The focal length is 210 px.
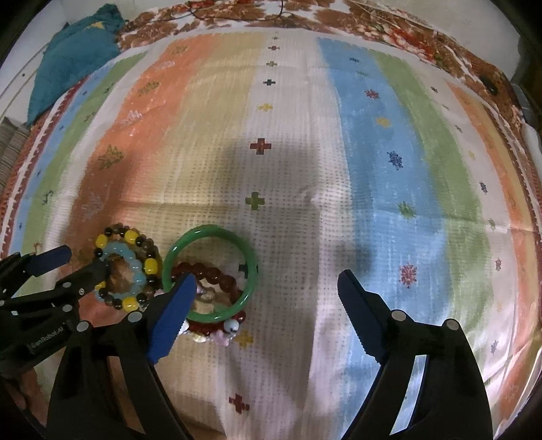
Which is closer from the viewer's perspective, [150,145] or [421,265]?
[421,265]

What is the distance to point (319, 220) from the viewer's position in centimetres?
16.4

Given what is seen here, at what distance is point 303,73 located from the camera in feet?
0.770

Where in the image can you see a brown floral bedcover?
[389, 24]

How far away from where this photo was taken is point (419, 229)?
16.0cm

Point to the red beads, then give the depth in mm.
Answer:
[216, 272], 151 mm

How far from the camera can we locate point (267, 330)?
0.137 meters

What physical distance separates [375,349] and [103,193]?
26.7 centimetres

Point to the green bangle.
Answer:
[250,257]

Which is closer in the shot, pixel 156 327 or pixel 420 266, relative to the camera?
pixel 156 327

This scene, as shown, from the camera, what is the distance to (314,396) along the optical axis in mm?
116

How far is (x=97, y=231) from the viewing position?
162mm

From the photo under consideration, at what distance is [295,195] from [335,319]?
0.343 ft

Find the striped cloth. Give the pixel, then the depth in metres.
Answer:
(372, 152), 0.187 metres

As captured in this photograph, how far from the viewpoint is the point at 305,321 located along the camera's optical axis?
13.8cm

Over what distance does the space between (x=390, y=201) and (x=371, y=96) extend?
0.162m

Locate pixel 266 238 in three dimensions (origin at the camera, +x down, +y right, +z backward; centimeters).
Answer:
(1.4, -0.3, -16.1)

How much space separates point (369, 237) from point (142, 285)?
0.629ft

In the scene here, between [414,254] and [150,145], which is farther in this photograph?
[150,145]

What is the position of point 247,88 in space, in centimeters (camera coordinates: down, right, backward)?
(-16.6, -2.9, -22.2)

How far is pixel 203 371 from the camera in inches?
4.93
